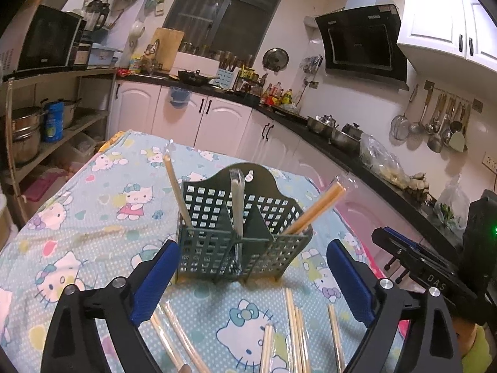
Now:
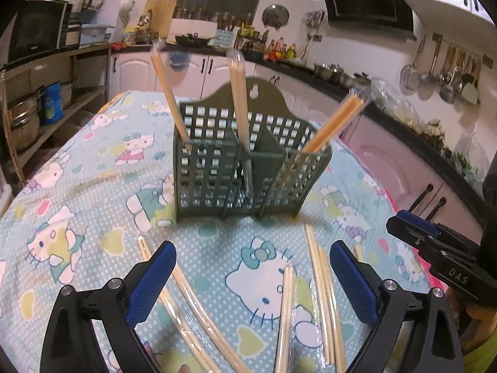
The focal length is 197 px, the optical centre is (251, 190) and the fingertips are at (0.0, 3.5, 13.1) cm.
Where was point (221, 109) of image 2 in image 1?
[219, 191]
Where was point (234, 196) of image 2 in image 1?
[225, 265]
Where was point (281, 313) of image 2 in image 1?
[261, 360]
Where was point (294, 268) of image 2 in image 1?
[273, 326]
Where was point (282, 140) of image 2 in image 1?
[270, 216]
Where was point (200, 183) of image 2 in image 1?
[198, 256]
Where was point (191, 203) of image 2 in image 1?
[189, 270]
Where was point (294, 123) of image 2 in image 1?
[282, 201]
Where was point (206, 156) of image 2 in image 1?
[205, 239]
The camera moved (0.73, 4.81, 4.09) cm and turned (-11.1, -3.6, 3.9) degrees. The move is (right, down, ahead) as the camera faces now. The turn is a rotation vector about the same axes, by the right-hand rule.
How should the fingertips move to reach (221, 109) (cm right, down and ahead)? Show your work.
Same point in image 1: (219, 191)
Lens distortion: too large to triangulate
Depth by eye ≈ 22.0 cm
Right of the camera ≈ -3.6 cm
Down from the camera ≈ -9.7 cm
From the fingertips = (right, down, depth) − fingertips = (-3.6, -9.7, 22.0) − (0.0, 3.5, 13.1) = (-3.6, -13.2, 8.9) cm
Between the fingers? no
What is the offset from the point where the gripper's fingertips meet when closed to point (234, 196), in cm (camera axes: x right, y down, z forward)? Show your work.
Same point in image 1: (225, 265)
Lens distortion: too large to triangulate
Depth by eye ≈ 22.8 cm
Right of the camera ≈ -2.1 cm
Down from the camera ≈ 0.6 cm
From the fingertips = (right, down, depth) − fingertips = (-2.1, 0.6, 22.8) − (0.0, 3.5, 13.1) = (-2.1, -2.9, 9.7) cm
Between the fingers? no
